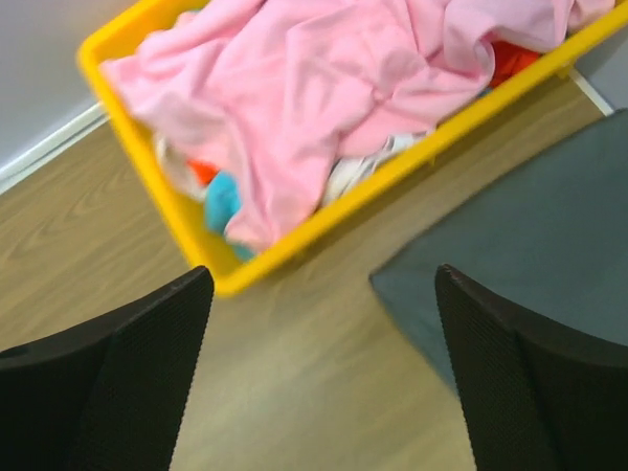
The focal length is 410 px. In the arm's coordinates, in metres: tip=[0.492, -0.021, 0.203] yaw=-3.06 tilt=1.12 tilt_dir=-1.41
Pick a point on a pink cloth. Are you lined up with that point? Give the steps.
Pink cloth: pixel (306, 65)
Spot straight below the gripper: (371, 301)
Error right in the picture ~ -0.029 m
Error up in the picture ~ 0.150 m
Picture right, in the arm's axes = (cos(yaw), sin(yaw)) = (cos(-3.06), sin(-3.06)) = (-0.997, -0.082)
Picture up, in the arm's axes = (-sin(yaw), cos(yaw)) = (0.082, -0.997)
Move = error right * picture right + error up * picture up = -0.029 * (-0.997, -0.082) + 0.150 * (0.082, -0.997) = (0.041, -0.147) m
New position = tip + move = (0.492, -0.021) + (0.041, -0.147) = (0.533, -0.168) m
Distance to move = sqrt(0.041**2 + (-0.147)**2) = 0.153 m
Lined up (within 0.02 m)? 0.153 >= 0.02, so no
